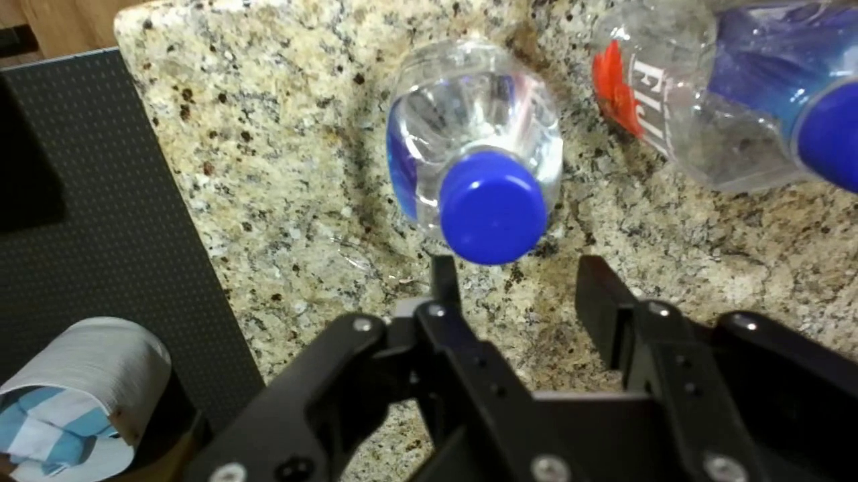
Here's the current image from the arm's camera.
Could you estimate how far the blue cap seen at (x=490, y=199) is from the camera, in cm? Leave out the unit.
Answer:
13.1
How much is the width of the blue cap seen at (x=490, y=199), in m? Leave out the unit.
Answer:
0.028
